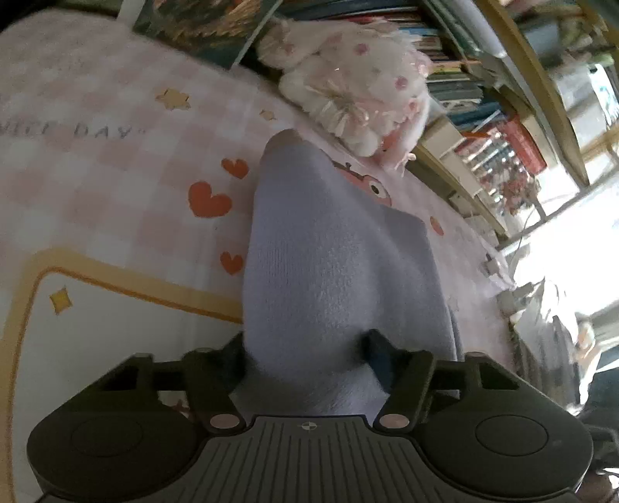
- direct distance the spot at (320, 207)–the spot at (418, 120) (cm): 26
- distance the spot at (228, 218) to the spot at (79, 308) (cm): 12
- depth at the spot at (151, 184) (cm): 17
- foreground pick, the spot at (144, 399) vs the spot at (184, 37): spot at (144, 399)
